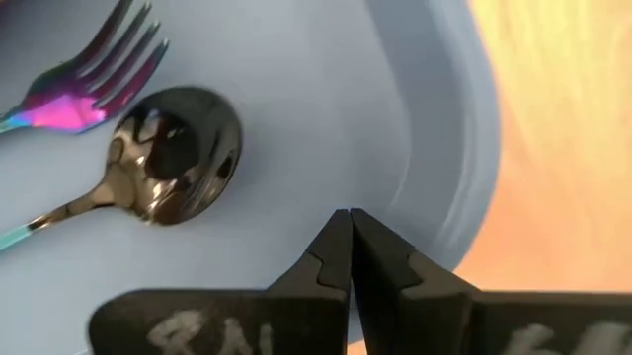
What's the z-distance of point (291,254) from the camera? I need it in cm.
Approximately 13.5 cm.
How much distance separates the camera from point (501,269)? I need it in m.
Approximately 0.123 m.
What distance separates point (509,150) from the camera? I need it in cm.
Approximately 12.3 cm.
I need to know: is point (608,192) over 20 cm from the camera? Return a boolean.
False
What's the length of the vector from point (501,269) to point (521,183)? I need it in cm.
Approximately 3.4 cm.
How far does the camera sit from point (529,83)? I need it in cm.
Approximately 12.1 cm.
